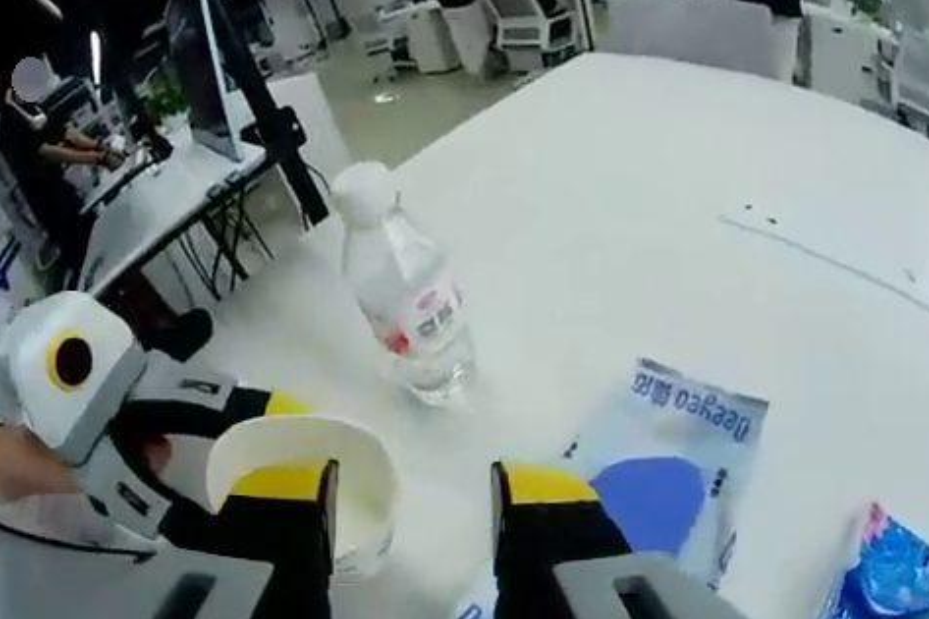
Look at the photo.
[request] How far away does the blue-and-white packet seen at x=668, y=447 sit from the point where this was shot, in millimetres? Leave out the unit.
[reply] 201
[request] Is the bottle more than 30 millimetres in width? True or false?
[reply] true
